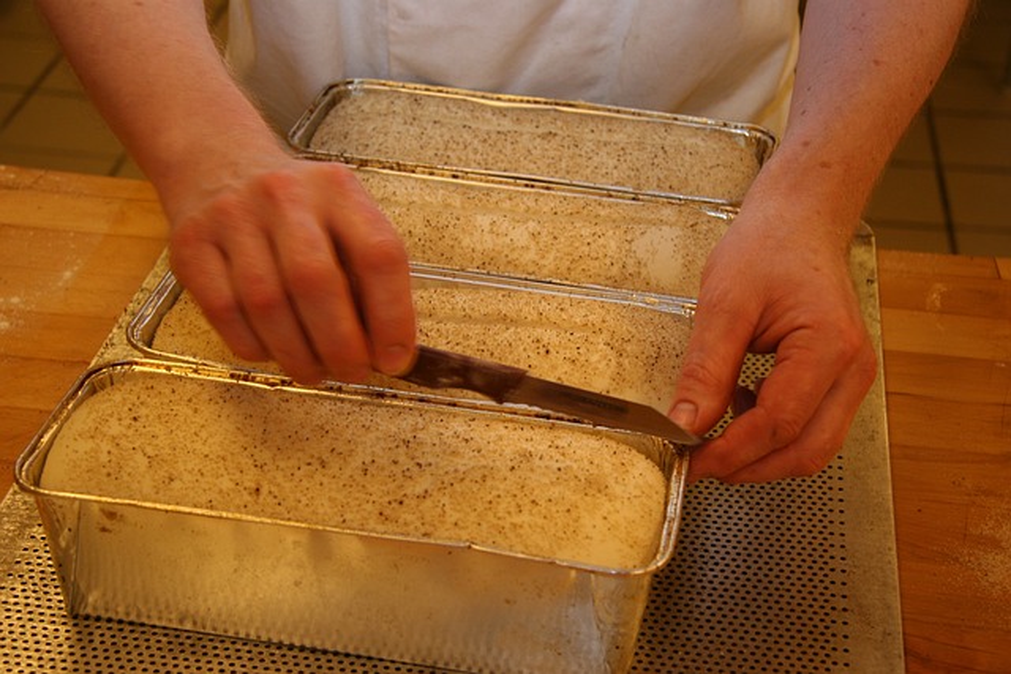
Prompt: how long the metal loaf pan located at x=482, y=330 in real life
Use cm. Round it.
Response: around 26 centimeters

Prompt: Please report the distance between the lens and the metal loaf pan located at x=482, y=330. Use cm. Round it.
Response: around 81 centimeters

